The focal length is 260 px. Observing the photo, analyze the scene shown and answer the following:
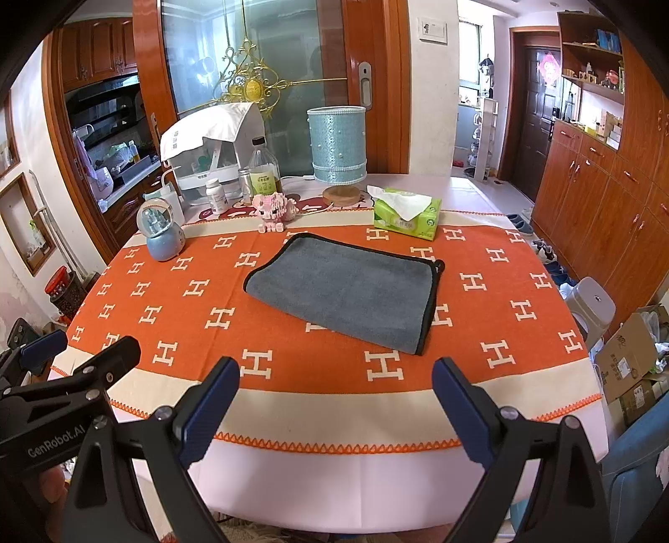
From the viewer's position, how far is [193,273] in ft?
1.59

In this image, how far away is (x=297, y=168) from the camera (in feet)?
2.73

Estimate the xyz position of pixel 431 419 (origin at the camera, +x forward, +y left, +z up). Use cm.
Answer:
(26.4, -11.7, -16.0)

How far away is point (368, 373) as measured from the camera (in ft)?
1.04

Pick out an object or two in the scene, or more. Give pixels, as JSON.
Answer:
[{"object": "stool", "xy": [593, 304]}]

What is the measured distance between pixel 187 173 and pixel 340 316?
68.9 cm

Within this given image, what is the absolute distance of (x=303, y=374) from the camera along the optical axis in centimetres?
32.2

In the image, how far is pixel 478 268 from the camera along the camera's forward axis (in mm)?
438

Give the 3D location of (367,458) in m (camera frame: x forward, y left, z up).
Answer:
(0.240, -0.037, -0.193)

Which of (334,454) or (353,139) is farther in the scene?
(353,139)

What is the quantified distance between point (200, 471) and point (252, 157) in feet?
2.07

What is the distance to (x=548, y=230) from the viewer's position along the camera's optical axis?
5.010ft

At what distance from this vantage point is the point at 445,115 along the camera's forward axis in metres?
0.62

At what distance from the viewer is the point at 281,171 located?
2.748 feet

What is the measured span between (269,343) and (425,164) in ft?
2.48

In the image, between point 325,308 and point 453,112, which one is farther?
point 453,112

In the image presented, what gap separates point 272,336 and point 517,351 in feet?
1.23
